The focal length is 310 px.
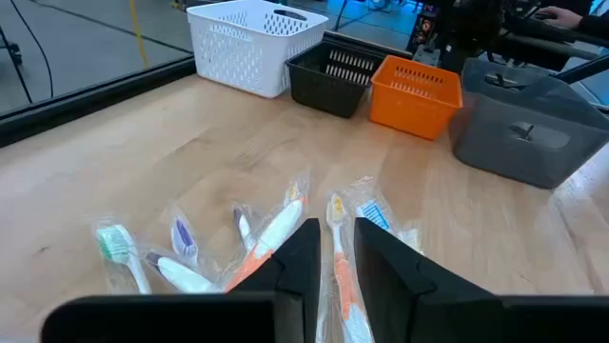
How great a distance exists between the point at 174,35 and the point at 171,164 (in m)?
3.590

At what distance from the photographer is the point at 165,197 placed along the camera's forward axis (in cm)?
24.5

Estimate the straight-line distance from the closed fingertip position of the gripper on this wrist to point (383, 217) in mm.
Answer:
166

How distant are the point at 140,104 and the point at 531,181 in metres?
0.459

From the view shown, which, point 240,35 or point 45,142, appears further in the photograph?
point 240,35

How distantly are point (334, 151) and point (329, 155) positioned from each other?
0.038 ft

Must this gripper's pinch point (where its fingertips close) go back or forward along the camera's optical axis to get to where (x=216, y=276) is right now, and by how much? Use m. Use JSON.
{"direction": "forward", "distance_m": 0.089}

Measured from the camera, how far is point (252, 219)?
0.243 meters

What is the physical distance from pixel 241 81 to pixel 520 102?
1.373 ft

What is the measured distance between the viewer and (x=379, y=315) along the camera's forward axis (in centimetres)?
7.9

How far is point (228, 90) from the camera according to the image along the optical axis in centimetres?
42.4

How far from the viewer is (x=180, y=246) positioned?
201 mm

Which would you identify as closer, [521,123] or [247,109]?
[521,123]

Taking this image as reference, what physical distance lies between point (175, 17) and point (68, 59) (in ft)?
5.812

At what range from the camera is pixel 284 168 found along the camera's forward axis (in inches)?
11.92

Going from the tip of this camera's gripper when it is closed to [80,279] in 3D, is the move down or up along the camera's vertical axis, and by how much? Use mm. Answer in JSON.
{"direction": "down", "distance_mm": 44}

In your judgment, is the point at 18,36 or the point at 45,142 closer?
the point at 45,142

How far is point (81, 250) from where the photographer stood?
0.197m

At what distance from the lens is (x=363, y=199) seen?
0.932ft

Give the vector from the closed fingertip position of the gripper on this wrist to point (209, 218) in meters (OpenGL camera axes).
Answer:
(-0.085, -0.015, -0.127)

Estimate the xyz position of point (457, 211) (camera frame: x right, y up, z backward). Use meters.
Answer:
(0.143, -0.036, -0.292)

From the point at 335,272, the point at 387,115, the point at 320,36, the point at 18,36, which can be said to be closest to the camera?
the point at 335,272

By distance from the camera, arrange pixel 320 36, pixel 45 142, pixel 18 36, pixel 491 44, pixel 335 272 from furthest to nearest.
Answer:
1. pixel 18 36
2. pixel 491 44
3. pixel 320 36
4. pixel 45 142
5. pixel 335 272

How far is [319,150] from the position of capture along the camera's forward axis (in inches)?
13.40

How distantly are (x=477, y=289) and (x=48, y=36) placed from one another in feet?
12.145

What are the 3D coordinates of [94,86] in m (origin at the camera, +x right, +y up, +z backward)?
(-0.230, 0.096, -0.331)

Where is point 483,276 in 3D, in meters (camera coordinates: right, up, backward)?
(0.136, -0.078, -0.234)
